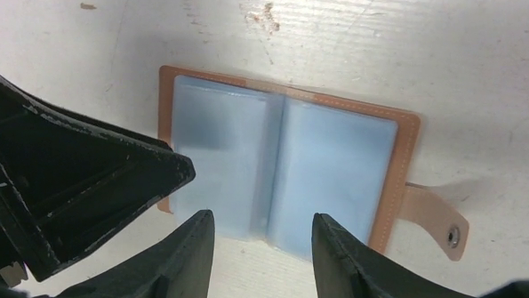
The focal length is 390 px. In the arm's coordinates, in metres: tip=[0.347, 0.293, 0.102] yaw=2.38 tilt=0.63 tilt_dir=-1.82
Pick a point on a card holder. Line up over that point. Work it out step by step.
Card holder: pixel (299, 152)
Spot straight below the gripper: (312, 158)
Offset right in the picture ≈ -0.009 m
Offset up in the picture ≈ 0.002 m
Picture right, in the arm's axes = (cos(yaw), sin(yaw)) = (cos(2.38), sin(2.38)) = (-0.724, 0.690)
Picture up, in the arm's axes = (-sin(yaw), cos(yaw)) = (-0.690, -0.724)
Move = offset right · picture right + offset up · picture up = -0.009 · (-0.724, 0.690) + 0.002 · (-0.690, -0.724) = (0.005, -0.008) m
Goal = tip + move = (0.347, 0.293) + (0.005, -0.008) = (0.352, 0.285) m
Length of the move = √(0.005² + (-0.008)²) = 0.009 m
Already lined up (within 0.02 m)? 0.009 < 0.02, so yes
